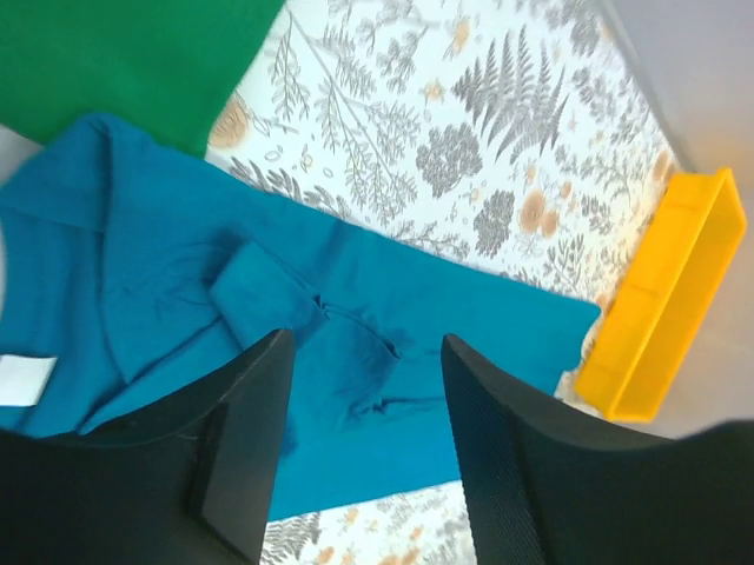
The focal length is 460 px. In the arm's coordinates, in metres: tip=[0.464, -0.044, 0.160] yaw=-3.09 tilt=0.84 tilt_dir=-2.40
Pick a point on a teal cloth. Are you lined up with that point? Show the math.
Teal cloth: at (153, 265)
Going straight down, the gripper lands at: (203, 249)
Error right in the image ≈ -0.025 m
Error up in the image ≈ -0.004 m
Image right, in the arm's axes = (cos(yaw), sin(yaw)) = (cos(-3.09), sin(-3.09)) = (-0.999, -0.052)
Image up, in the arm's axes = (-sin(yaw), cos(yaw)) = (0.052, -0.999)
Move = error right × image right + error up × image up = -0.025 × (-0.999, -0.052) + (-0.004) × (0.052, -0.999) = (0.025, 0.005) m
Goal = tip + move = (0.464, -0.044) + (0.025, 0.005) = (0.489, -0.039) m
Length of the move = √(0.025² + 0.005²) = 0.025 m
Lined up (within 0.02 m)? 0.025 ≥ 0.02, so no
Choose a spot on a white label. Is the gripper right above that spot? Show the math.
White label: at (25, 376)
Going straight down, the gripper lands at: (203, 249)
Error right in the image ≈ -0.088 m
Error up in the image ≈ -0.044 m
Image right, in the arm's axes = (cos(yaw), sin(yaw)) = (cos(-3.09), sin(-3.09)) = (-0.999, -0.052)
Image up, in the arm's axes = (-sin(yaw), cos(yaw)) = (0.052, -0.999)
Move = error right × image right + error up × image up = -0.088 × (-0.999, -0.052) + (-0.044) × (0.052, -0.999) = (0.086, 0.049) m
Goal = tip + move = (0.464, -0.044) + (0.086, 0.049) = (0.550, 0.005) m
Length of the move = √(0.086² + 0.049²) = 0.099 m
Lined up (within 0.02 m)? 0.099 ≥ 0.02, so no
